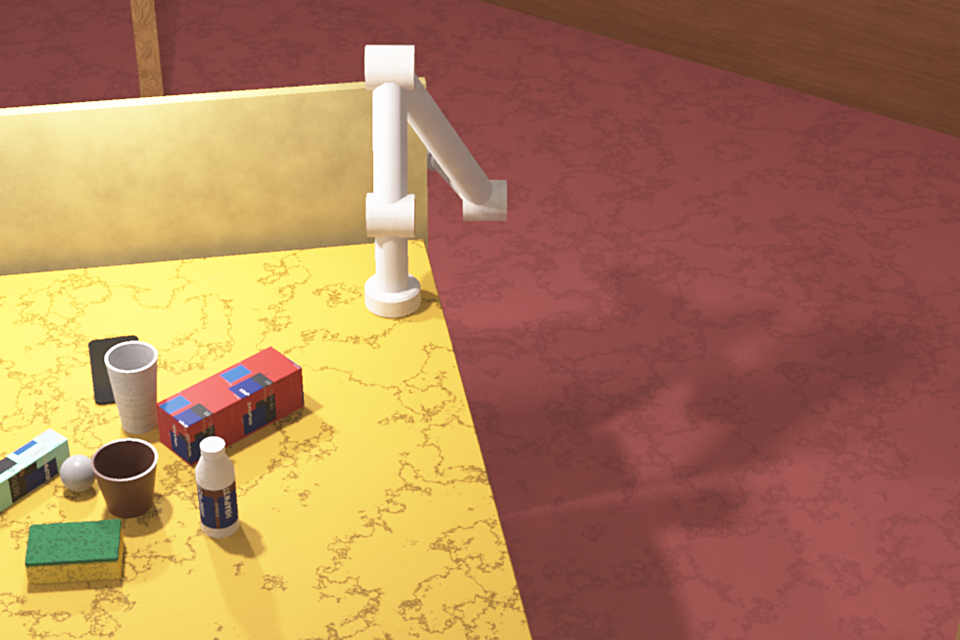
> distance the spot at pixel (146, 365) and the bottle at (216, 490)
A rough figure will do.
1 ft
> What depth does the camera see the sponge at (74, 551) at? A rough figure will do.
8 ft
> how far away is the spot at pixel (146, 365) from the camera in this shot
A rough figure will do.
8 ft
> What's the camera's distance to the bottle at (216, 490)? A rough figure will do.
8 ft
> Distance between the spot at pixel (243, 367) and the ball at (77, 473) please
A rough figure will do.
1 ft
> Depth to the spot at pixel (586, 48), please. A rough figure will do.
16 ft
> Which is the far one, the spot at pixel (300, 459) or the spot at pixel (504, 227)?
The spot at pixel (504, 227)
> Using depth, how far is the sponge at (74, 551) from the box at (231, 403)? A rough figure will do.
1 ft
